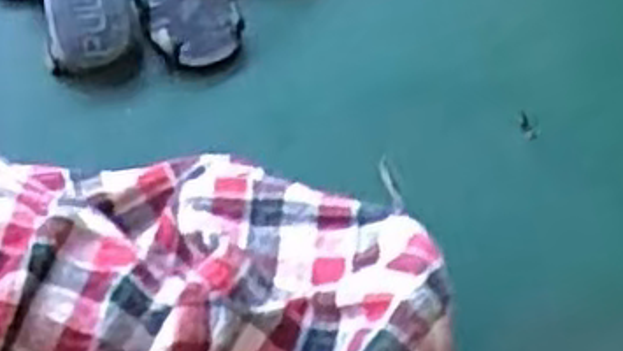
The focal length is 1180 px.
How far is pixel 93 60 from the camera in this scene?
0.39 metres

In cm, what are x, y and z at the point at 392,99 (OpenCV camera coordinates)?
(2.6, -2.5, 39.1)

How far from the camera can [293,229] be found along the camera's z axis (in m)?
0.31

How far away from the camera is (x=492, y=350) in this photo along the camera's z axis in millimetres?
348

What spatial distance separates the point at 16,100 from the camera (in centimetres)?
39.5

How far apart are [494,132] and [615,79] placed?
47 millimetres

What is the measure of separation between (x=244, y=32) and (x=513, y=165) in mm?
100

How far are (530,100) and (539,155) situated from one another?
20mm

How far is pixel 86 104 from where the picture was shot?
15.42 inches

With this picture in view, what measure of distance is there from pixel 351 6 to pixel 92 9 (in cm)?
9.0

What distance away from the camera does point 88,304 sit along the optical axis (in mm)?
278

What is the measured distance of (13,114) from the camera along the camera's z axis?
1.291 ft

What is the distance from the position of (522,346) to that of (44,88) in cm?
17.7

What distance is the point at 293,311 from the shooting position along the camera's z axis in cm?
28.6

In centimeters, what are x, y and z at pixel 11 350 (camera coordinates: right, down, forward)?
(-6.9, 4.0, 27.1)

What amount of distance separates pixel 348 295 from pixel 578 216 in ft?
0.40

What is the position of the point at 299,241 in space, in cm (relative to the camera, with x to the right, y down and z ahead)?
(-0.3, 1.7, 31.1)

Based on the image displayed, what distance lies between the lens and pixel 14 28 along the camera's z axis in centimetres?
40.7
